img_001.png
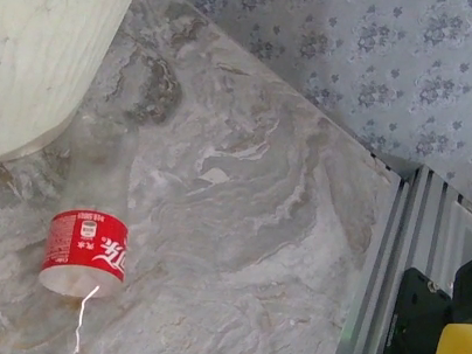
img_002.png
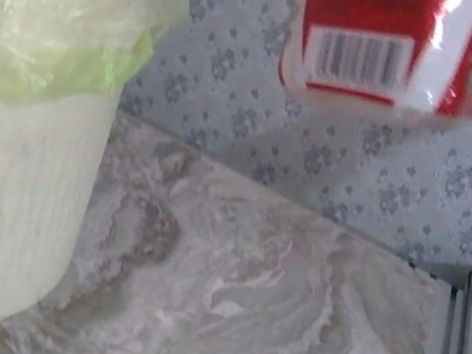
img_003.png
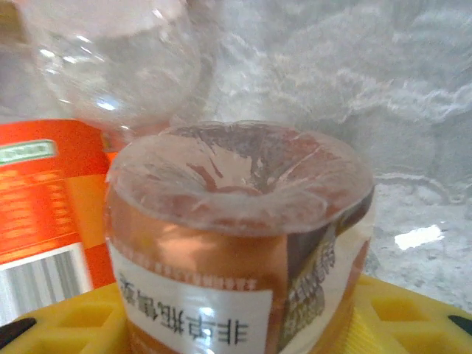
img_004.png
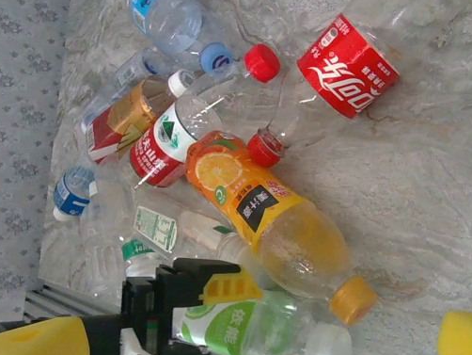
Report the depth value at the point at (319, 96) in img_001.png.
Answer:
74.3 centimetres from the camera.
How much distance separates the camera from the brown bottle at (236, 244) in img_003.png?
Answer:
Around 4.6 centimetres.
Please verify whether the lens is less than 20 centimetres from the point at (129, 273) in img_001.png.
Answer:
nope
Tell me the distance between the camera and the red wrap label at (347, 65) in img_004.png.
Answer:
The camera is 24.2 centimetres from the red wrap label at (347, 65) in img_004.png.
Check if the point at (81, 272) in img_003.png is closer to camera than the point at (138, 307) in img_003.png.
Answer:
nope
